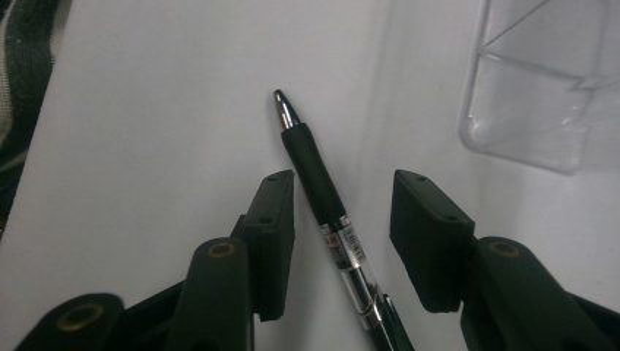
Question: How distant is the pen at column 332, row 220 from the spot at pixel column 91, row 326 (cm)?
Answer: ~8.1 centimetres.

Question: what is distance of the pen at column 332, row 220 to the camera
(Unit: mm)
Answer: ~118 millimetres.

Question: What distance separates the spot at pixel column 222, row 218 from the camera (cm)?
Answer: ~12.4 centimetres.

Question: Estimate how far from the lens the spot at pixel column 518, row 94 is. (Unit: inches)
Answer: ~5.5 inches.

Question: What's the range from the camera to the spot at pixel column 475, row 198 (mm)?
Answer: ~135 millimetres.

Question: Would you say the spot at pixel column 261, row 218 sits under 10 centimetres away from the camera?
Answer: Yes.

